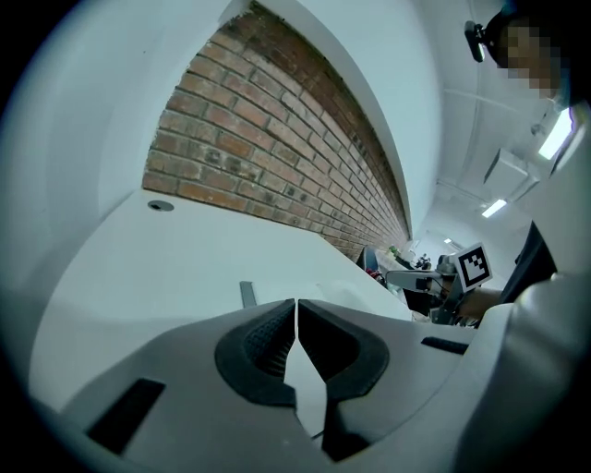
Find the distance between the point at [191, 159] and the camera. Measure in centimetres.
32.5 cm
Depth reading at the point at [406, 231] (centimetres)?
281.1 cm
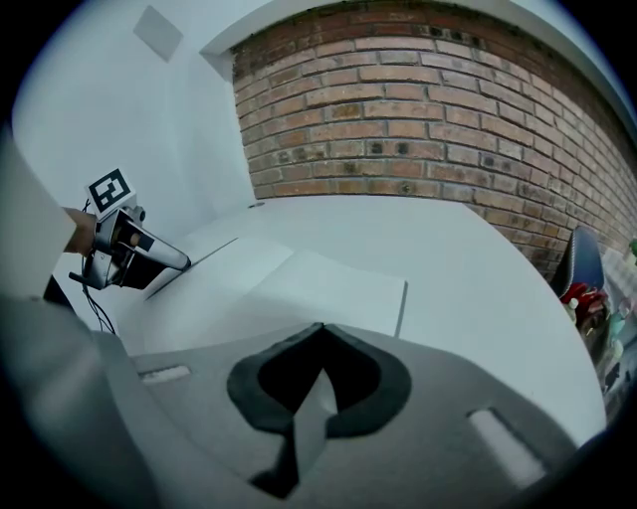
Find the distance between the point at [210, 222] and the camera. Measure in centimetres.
46.0 cm
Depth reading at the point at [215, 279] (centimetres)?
18.6 cm
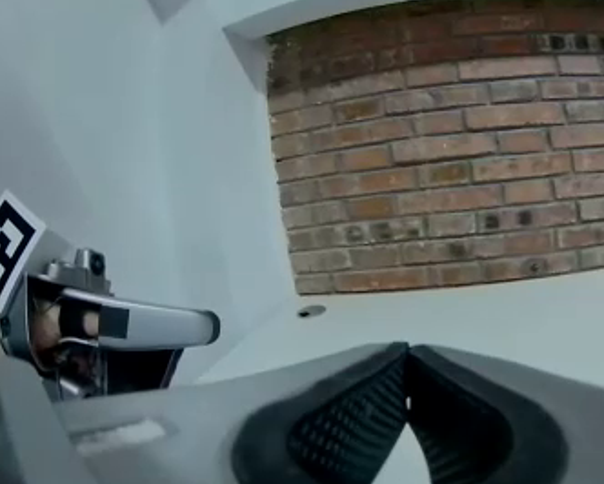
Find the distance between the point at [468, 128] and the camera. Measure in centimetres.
49.5 cm
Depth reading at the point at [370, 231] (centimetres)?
64.5 cm
